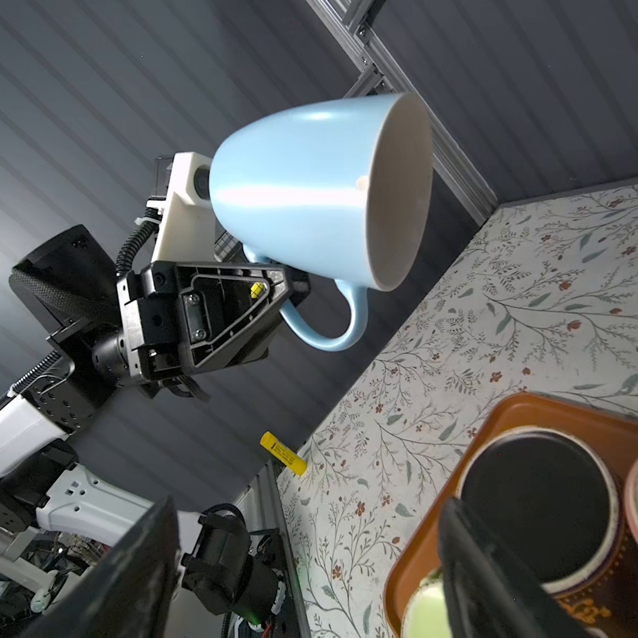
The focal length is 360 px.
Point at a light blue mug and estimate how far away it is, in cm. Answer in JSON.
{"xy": [321, 178], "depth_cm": 14.8}
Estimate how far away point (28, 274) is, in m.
0.25
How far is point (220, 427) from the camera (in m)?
0.78
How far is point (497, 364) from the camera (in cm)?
48.1
